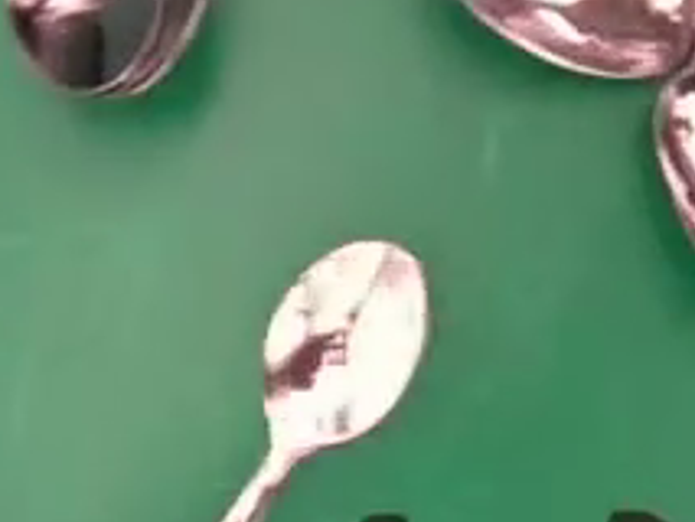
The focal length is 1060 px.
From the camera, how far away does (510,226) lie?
214 millimetres

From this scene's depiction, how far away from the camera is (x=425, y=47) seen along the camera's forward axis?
21.8 centimetres

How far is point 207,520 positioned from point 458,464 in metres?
0.051

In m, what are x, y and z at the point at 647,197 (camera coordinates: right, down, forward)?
(0.061, -0.013, 0.215)

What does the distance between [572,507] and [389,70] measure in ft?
0.313

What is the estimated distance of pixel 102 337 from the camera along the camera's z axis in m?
0.211

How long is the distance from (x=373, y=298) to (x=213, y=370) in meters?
0.036

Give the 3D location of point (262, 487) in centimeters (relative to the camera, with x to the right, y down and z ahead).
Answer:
(-1.7, 4.5, 20.6)

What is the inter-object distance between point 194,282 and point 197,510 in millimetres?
45

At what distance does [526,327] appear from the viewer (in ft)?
0.695

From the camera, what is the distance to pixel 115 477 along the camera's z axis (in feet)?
0.680

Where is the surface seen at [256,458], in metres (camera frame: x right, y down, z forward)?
(-0.018, 0.039, 0.208)

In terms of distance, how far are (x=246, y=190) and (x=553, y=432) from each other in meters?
0.078

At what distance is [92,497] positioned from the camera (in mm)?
207

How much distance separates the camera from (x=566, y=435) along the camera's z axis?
0.209m

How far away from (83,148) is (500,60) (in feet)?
0.279

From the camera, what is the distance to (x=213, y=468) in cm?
20.8

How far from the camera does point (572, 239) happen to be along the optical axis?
214mm
